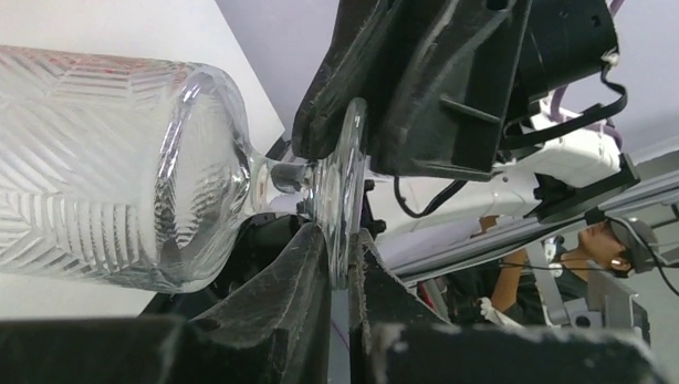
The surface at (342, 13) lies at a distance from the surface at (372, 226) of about 33 centimeters.
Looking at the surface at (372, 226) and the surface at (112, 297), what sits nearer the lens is the surface at (112, 297).
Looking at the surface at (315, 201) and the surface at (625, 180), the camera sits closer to the surface at (315, 201).
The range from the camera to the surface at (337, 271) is 12 centimeters.
